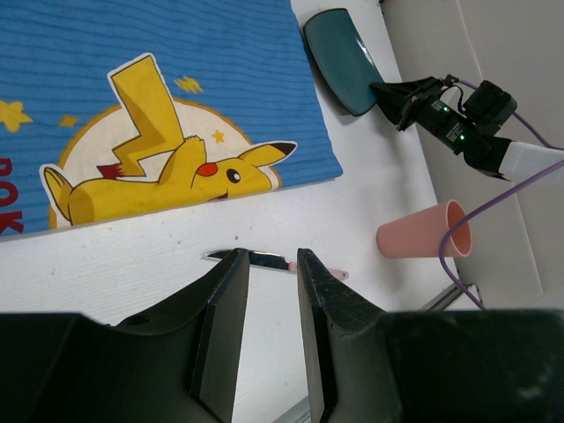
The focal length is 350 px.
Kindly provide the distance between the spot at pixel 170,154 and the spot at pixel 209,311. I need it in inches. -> 12.0
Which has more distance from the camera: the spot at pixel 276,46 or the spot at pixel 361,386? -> spot at pixel 276,46
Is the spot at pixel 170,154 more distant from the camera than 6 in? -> yes
